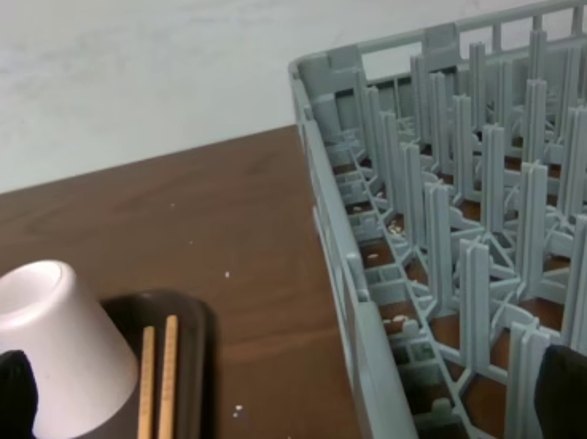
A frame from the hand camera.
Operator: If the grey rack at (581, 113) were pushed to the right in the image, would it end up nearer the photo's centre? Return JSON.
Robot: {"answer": "no"}
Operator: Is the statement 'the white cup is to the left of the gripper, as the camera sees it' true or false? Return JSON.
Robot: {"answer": "true"}
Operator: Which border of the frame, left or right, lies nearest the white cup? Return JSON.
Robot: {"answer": "left"}
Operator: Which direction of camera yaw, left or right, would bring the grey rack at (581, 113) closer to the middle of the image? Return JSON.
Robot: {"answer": "right"}
